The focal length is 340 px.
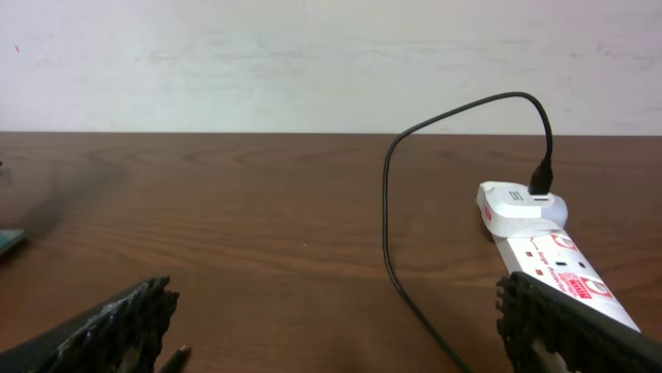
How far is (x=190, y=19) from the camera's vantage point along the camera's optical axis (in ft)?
1.819

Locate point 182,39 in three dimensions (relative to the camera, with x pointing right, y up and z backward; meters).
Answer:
(-0.250, 0.249, -0.573)

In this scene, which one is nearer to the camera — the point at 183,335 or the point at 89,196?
the point at 183,335

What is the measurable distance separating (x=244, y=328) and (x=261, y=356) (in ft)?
0.101

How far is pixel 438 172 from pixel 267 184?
24.0 cm

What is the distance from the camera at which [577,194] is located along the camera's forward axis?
1.304ft

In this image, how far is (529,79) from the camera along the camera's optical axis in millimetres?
540

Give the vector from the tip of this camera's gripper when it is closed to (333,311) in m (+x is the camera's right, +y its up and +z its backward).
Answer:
(0.005, -0.073, -0.191)

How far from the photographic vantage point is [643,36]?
492 millimetres

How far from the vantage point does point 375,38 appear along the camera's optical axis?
538mm

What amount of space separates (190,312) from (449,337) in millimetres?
219

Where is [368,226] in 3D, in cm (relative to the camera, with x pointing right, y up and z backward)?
(4.6, -4.7, -37.9)

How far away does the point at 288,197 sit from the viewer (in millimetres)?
444

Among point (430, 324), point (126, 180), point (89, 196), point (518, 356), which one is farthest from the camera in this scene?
point (126, 180)

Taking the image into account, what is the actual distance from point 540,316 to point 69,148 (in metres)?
0.817

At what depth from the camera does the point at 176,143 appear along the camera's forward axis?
2.085 feet

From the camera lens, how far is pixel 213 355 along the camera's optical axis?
0.259 m

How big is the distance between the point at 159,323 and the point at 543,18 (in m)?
0.616

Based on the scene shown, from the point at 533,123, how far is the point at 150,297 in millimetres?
645

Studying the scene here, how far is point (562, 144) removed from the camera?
0.506 meters

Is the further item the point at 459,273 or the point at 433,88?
the point at 433,88

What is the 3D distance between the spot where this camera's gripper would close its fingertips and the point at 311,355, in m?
0.185

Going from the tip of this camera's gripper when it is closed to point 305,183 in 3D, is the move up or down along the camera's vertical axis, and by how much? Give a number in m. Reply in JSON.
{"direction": "up", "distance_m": 0.036}

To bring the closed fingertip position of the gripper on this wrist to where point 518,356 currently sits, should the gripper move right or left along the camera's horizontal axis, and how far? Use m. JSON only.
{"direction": "right", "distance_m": 0.047}

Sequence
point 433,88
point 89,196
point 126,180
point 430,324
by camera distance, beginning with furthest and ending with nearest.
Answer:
point 433,88
point 126,180
point 89,196
point 430,324

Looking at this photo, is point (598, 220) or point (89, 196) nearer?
point (598, 220)

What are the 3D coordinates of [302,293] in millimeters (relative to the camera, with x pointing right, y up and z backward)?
(-23, -99, -305)
